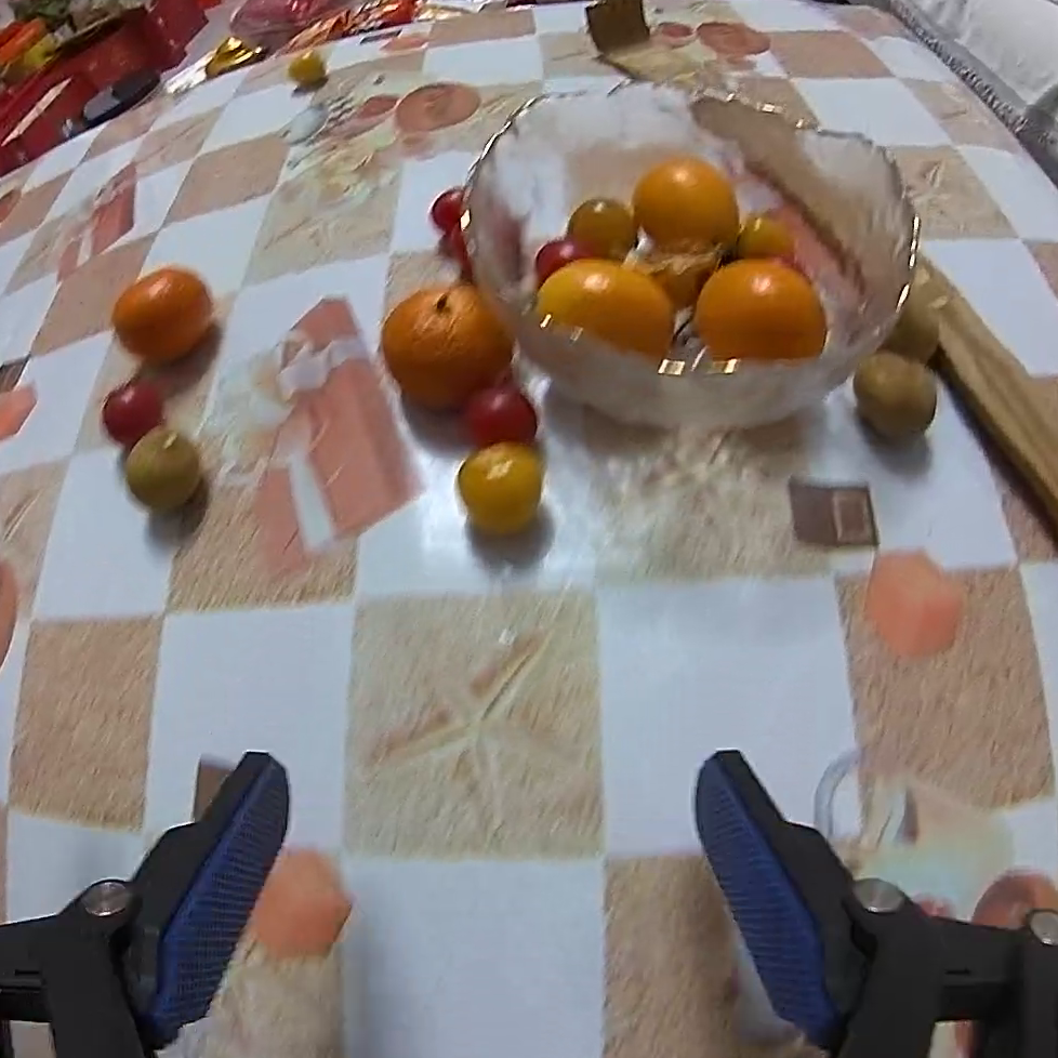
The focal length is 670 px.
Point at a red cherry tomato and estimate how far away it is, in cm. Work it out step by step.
Position in the image: (497, 415)
Opposite edges: (465, 418), (535, 411)
Apparent span = √((535 - 465)² + (418 - 411)²) = 70 px
Real span ≈ 1.8 cm
Depth = focal length × real span / apparent span = 670 × 1.8 / 70 = 17.2 cm
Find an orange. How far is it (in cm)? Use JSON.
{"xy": [755, 308], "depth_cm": 14.8}
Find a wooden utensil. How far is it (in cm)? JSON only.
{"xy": [966, 357], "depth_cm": 15.7}
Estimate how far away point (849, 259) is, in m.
0.170
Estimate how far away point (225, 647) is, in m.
0.176
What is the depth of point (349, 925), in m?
0.145
